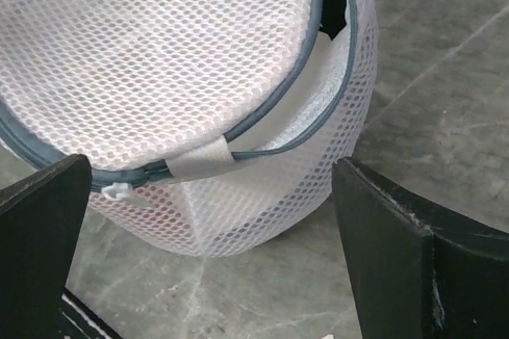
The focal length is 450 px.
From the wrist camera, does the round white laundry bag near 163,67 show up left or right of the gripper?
Left.
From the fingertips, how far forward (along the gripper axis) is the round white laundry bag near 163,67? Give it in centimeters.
5.7 cm.
